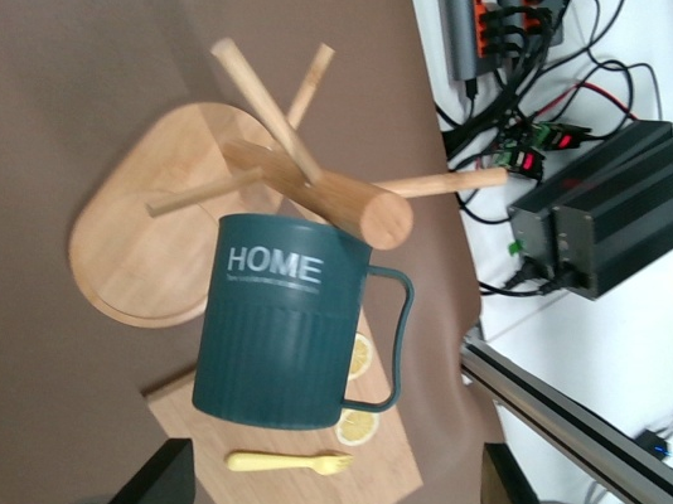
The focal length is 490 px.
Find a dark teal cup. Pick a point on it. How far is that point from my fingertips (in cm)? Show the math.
Where the fingertips would meet: at (338, 469), depth ≈ 16.4 cm
Dark teal cup: at (287, 276), depth ≈ 22.2 cm
Forward = object depth - fingertip depth = 22.2 - 16.4 = 5.8 cm
Right of the fingertips ≈ -2.7 cm
Down from the fingertips ≈ -6.6 cm
Straight-line distance = sqrt(forward^2 + right^2 + down^2) = sqrt(5.8^2 + (-2.7)^2 + (-6.6)^2) = 9.2 cm
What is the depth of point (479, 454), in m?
0.75
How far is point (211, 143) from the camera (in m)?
0.43
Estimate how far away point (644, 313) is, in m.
0.86
